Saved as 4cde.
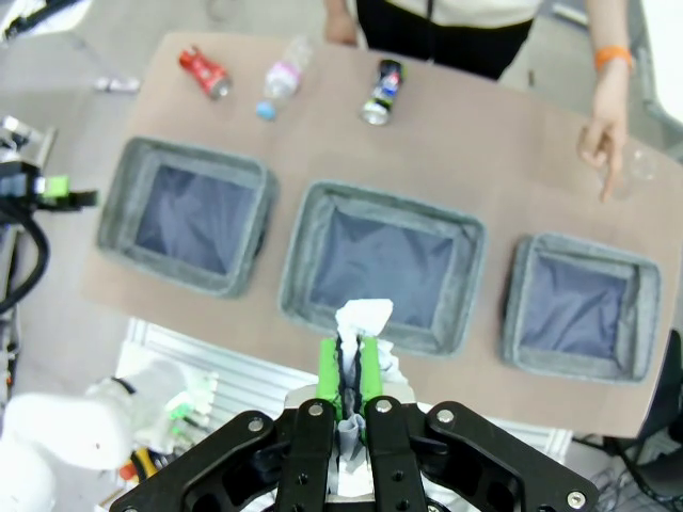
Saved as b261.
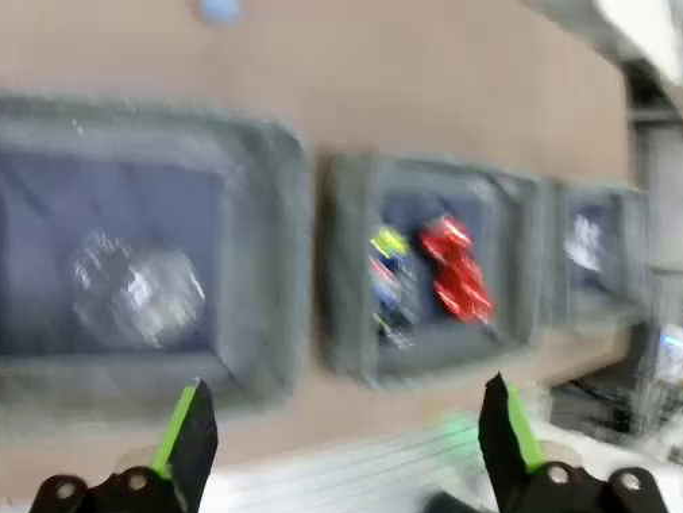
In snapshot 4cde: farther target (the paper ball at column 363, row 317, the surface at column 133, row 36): The surface at column 133, row 36
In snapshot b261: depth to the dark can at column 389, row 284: 0.477 m
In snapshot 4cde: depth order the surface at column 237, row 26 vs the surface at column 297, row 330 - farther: The surface at column 237, row 26
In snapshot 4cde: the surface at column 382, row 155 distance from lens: 0.653 m
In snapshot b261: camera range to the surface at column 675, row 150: 2.815 m
